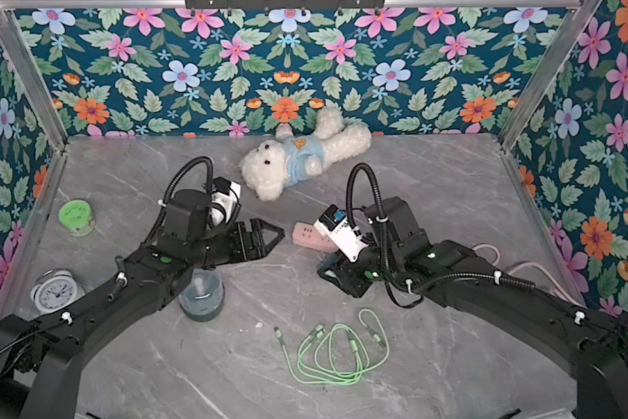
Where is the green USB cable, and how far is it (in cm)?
(336, 355), 87.7 cm
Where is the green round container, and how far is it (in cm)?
(75, 215), 102.0 cm
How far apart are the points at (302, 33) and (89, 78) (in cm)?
51.4
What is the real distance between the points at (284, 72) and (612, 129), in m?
0.675
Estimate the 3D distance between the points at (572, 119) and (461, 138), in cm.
26.5
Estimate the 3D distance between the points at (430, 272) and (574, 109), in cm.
67.5
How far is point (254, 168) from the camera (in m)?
1.072
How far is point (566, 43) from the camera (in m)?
1.016
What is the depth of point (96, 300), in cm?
53.4
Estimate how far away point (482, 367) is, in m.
0.866
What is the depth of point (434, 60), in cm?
109.3
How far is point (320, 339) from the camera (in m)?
0.892
